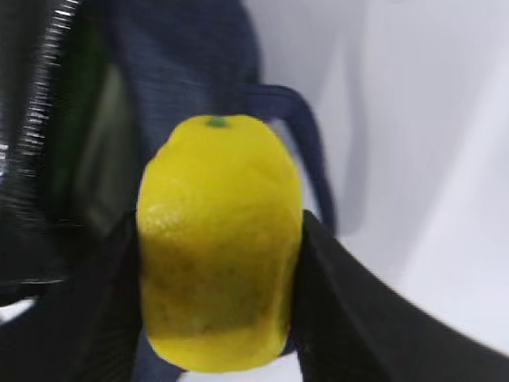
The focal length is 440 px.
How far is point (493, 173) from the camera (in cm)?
23.8
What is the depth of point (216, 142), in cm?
10.3
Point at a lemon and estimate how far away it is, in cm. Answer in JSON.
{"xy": [219, 241], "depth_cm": 9.7}
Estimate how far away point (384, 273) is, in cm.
26.9
